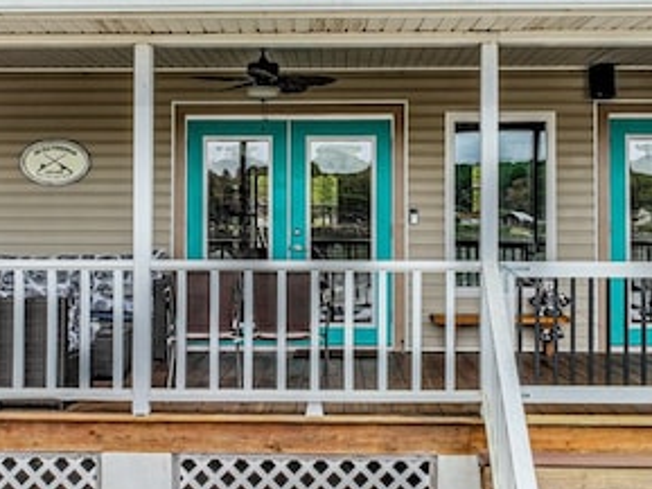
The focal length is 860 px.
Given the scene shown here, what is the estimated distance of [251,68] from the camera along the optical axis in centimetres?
588

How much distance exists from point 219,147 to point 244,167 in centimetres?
28

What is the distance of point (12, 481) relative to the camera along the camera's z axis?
15.6 ft

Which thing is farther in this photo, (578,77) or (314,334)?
(578,77)

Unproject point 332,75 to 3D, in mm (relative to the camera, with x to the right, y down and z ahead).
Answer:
(57, -1450, 7269)

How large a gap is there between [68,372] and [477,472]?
8.57ft

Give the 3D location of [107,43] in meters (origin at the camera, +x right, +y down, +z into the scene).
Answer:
(-1.26, -1.16, 4.89)

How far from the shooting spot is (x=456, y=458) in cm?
478

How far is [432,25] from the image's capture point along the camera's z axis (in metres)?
4.76

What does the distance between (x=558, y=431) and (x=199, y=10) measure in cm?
296

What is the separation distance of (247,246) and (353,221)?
3.14 feet

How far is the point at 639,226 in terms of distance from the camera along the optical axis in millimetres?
7450

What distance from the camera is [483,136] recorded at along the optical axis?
4763 millimetres

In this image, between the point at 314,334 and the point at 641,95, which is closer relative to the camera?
the point at 314,334

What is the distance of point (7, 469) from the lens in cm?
541

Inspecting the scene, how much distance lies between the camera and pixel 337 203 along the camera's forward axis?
7521 millimetres

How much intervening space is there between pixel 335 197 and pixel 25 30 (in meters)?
3.36

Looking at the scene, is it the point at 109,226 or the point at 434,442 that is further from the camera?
the point at 109,226

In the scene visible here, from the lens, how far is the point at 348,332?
481 centimetres

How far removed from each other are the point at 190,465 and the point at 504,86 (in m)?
4.12

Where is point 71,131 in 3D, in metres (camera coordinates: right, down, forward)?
(-2.23, -0.99, 7.45)
